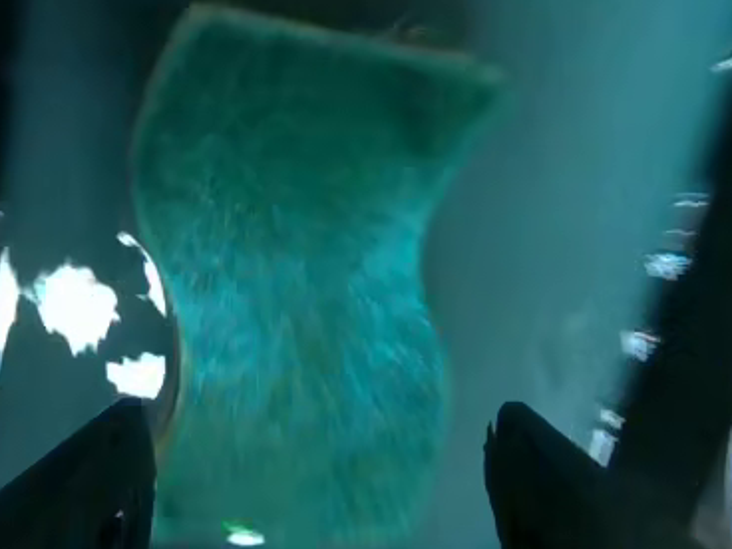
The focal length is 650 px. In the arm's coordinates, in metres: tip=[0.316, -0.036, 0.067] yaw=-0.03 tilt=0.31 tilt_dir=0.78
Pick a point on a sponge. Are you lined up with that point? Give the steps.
Sponge: pixel (299, 287)
Where the gripper would land: (273, 320)
Gap right in the picture ≈ 0.006 m
Gap up in the picture ≈ 0.007 m
Picture right, in the arm's axes = (cos(yaw), sin(yaw)) = (cos(-0.03), sin(-0.03)) = (1.000, -0.030)
Picture up, in the arm's axes = (-sin(yaw), cos(yaw)) = (0.030, 1.000)
Move = gap right × picture right + gap up × picture up = 0.006 × (1.000, -0.030) + 0.007 × (0.030, 1.000) = (0.006, 0.007) m
Goal = tip + move = (0.316, -0.036) + (0.006, 0.007) = (0.322, -0.029) m
Distance to move = √(0.006² + 0.007²) = 0.009 m
Lined up (within 0.02 m)? 0.009 < 0.02, so yes
